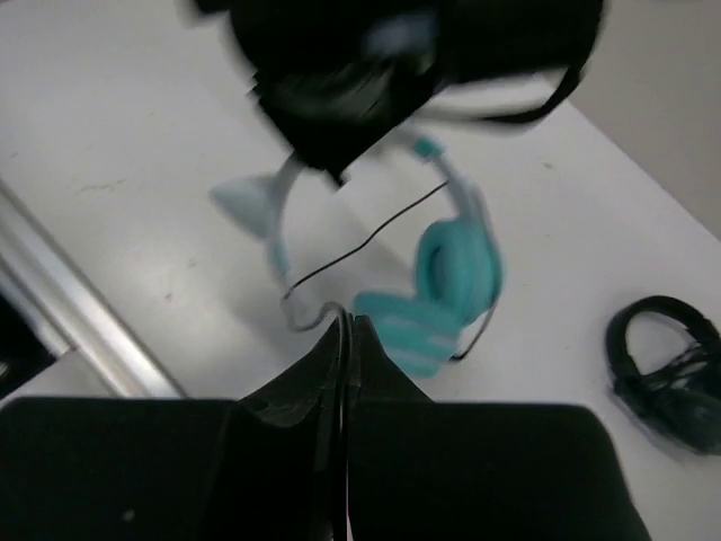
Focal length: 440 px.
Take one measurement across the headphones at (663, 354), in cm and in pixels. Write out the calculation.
Actual span ≈ 16.7 cm
Opposite edges: (663, 296), (663, 433)
Apparent span = 433 - 296 = 137 px
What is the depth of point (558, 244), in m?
0.586
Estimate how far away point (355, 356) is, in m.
0.103
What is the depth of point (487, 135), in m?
0.628
